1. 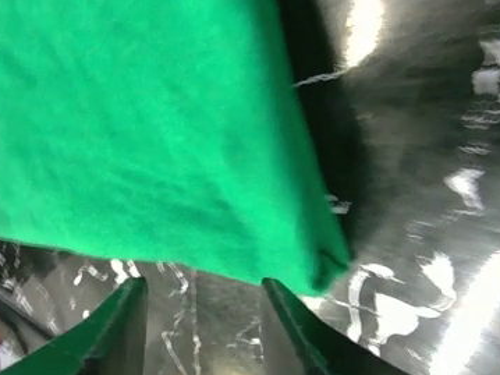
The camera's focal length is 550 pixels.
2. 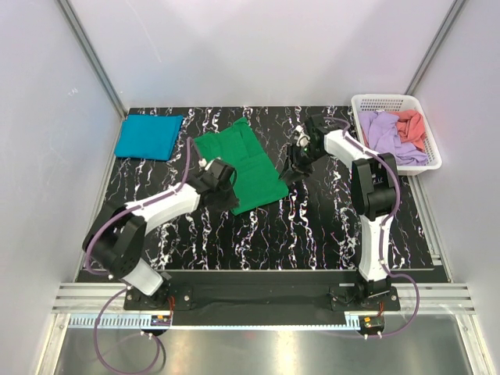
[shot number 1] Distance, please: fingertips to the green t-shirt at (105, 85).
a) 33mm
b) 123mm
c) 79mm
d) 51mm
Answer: c
